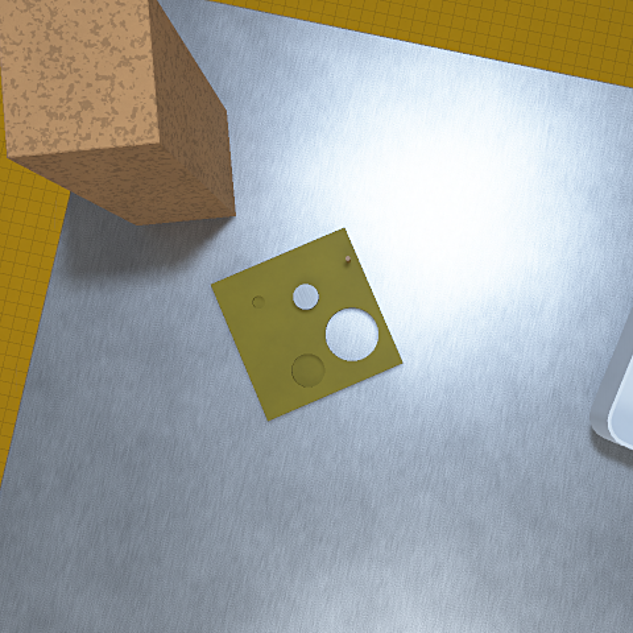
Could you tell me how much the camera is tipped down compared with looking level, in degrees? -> 84
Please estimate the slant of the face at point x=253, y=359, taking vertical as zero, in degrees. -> 90
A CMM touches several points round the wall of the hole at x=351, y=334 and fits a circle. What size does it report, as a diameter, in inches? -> 1.9
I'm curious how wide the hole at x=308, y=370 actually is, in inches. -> 1.2
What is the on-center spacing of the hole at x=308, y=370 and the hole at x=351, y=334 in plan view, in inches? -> 2.0
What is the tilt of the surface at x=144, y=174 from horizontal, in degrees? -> 90
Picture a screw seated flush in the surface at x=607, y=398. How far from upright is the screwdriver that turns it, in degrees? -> 89
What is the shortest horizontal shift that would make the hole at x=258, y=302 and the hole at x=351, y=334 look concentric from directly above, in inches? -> 3.5
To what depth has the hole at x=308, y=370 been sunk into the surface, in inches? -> 0.2
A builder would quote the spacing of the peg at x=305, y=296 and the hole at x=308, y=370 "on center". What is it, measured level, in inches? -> 2.6
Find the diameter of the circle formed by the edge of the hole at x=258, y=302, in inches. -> 0.5
